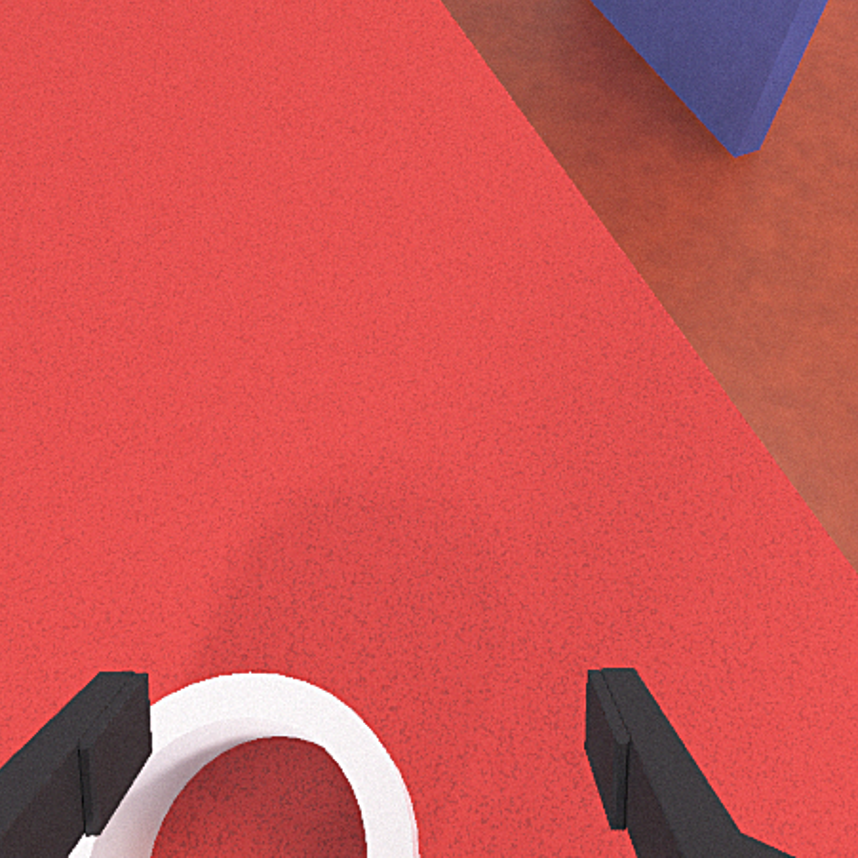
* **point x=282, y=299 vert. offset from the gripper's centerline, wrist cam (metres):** up 0.059
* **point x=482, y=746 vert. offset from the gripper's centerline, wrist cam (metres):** down 0.098
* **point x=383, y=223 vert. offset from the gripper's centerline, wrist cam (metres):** up 0.100
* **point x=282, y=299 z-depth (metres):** 0.357
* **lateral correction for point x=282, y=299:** left
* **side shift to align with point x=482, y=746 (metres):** right 0.025
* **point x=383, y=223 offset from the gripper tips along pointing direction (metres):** 0.298
